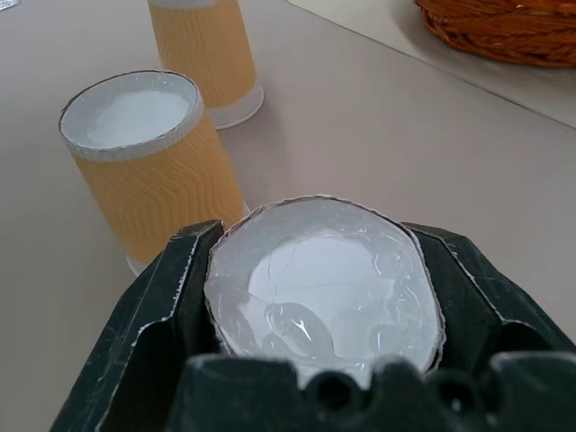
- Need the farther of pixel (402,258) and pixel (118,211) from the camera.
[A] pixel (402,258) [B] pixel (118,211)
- [B] pixel (118,211)
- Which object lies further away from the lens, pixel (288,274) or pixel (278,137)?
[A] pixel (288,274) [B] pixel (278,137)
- [B] pixel (278,137)
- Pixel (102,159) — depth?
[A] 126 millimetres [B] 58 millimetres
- [A] 126 millimetres
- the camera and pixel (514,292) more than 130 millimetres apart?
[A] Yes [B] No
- [B] No
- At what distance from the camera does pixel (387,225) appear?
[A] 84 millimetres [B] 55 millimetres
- [A] 84 millimetres
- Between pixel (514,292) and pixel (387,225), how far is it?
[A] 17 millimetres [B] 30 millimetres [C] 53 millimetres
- [B] 30 millimetres
